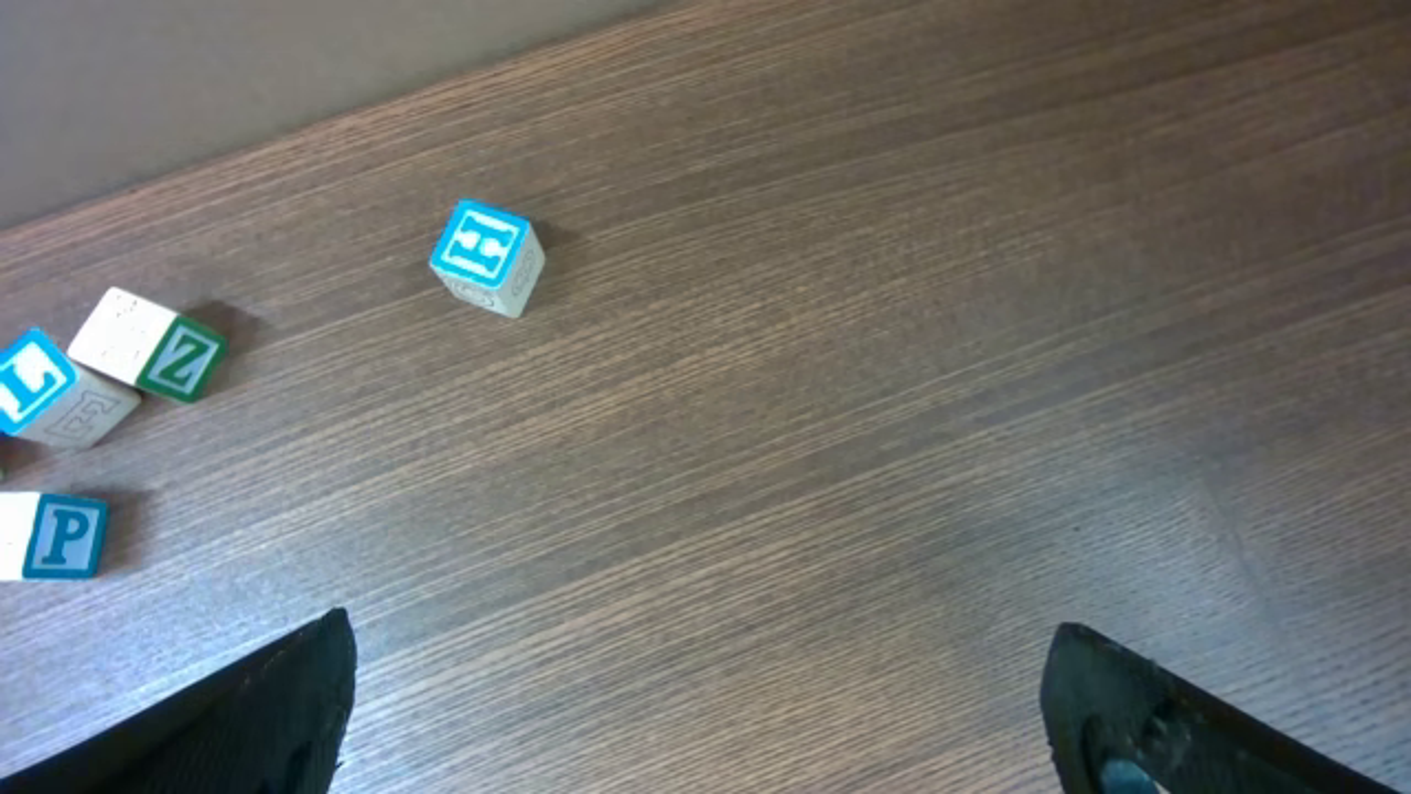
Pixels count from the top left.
depth reading for the plain pale wooden cube @ (139, 342) = 26.3cm.
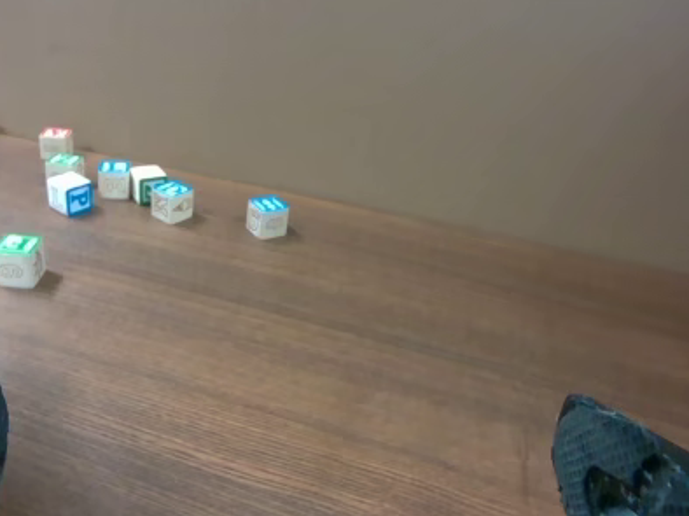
depth reading for the plain pale wooden cube @ (16, 252) = 42.4cm.
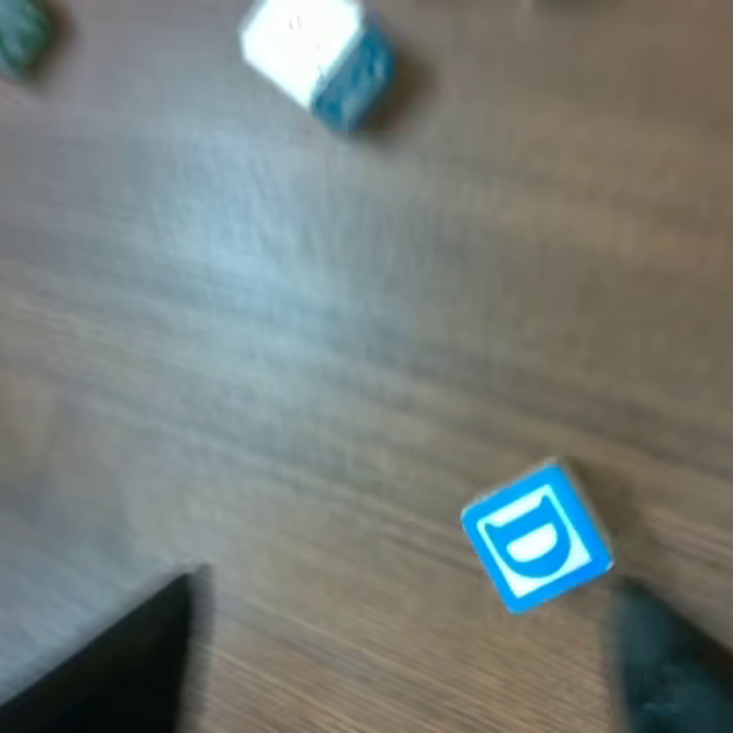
depth reading for the blue-faced cube @ (532, 528) = 17.9cm.
